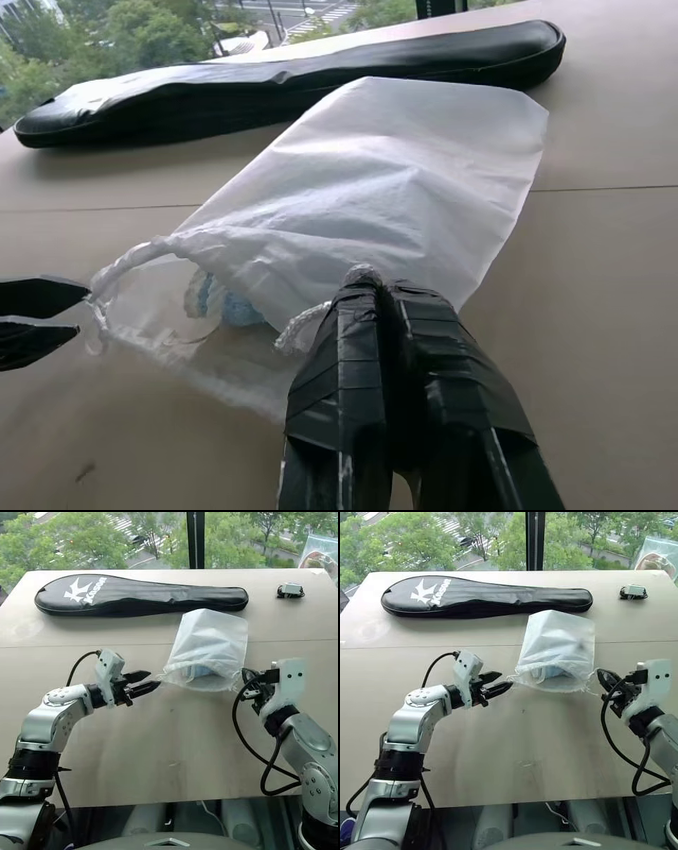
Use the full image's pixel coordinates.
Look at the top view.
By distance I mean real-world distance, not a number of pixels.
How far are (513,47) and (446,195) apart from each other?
0.828ft

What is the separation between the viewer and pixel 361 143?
0.219m

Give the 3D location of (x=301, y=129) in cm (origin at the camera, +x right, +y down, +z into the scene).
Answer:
(-1.8, -7.0, 23.7)

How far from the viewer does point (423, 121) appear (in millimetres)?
237

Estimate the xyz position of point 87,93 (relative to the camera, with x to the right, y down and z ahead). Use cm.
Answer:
(-31.1, -20.4, 52.5)

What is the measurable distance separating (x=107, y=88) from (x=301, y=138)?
399 mm

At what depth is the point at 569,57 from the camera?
0.351m

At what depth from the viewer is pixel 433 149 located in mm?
219

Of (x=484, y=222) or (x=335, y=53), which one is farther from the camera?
(x=335, y=53)

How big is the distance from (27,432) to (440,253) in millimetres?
235

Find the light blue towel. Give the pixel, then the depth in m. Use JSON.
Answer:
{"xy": [225, 305], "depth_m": 0.173}

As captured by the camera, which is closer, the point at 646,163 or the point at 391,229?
the point at 391,229

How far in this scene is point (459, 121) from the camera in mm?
237

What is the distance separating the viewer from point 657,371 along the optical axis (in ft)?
0.501

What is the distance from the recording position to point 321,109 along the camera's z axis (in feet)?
0.815

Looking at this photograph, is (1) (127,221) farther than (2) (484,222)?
Yes

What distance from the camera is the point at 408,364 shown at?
0.218 ft

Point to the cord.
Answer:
(304, 322)

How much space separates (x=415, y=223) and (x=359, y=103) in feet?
0.421
